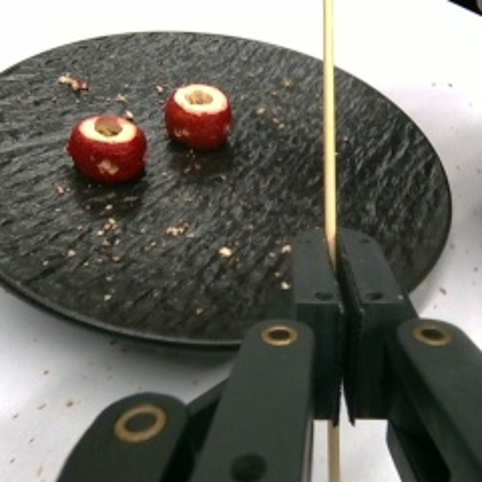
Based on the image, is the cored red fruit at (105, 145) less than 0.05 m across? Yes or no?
yes
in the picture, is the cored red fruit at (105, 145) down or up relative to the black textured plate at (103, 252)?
up
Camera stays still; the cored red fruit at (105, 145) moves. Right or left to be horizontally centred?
right
